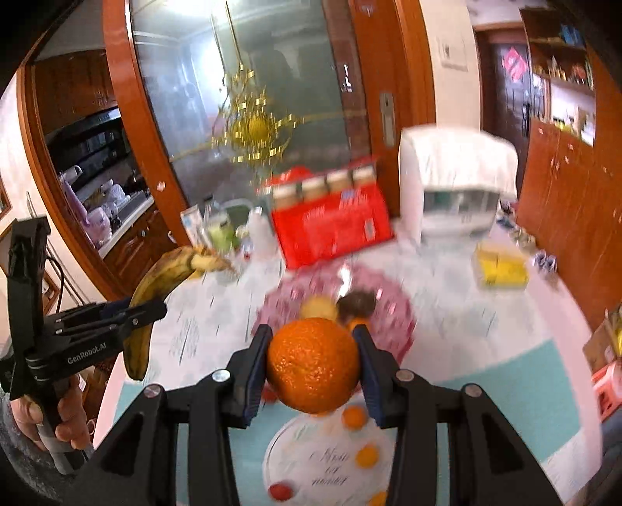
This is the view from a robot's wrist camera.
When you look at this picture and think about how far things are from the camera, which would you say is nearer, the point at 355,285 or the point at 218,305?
point at 355,285
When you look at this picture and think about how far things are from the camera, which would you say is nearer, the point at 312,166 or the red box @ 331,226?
red box @ 331,226
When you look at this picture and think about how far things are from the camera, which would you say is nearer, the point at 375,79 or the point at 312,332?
point at 312,332
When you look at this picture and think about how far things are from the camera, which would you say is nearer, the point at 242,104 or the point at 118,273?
point at 242,104
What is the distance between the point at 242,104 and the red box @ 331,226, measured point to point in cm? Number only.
41.5
